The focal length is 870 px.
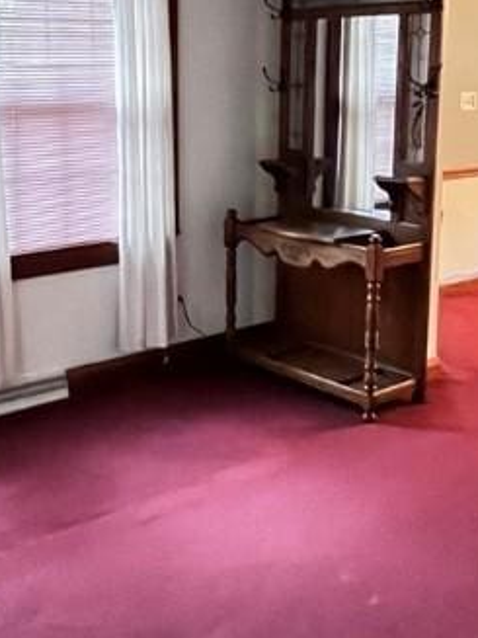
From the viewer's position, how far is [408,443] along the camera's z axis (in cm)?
364

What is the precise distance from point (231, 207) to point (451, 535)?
2.07 meters

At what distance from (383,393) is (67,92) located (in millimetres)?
1898

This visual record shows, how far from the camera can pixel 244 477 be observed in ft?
10.9

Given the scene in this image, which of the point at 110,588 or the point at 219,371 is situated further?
the point at 219,371

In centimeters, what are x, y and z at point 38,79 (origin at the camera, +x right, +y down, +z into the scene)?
(-86, -103, 359)

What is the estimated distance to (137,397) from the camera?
13.3ft

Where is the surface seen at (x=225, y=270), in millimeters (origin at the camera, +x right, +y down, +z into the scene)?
(-73, -261, 4513)

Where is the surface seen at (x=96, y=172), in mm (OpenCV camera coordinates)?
(-651, -669, 3887)

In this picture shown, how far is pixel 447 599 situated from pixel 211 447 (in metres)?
1.21

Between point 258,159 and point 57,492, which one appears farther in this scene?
point 258,159

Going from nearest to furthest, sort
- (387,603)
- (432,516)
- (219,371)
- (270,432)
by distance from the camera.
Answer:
(387,603) → (432,516) → (270,432) → (219,371)

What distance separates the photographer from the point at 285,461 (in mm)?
3460

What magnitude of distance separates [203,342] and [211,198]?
746mm

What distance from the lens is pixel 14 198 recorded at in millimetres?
3655

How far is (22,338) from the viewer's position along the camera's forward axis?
3.86 m

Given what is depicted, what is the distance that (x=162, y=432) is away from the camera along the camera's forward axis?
371 cm

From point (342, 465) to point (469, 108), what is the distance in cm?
328

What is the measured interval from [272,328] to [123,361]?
902mm

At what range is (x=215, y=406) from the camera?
3972 millimetres

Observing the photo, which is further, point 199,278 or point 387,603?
point 199,278

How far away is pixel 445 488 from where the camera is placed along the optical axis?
129 inches

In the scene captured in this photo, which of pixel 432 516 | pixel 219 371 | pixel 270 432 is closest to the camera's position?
pixel 432 516
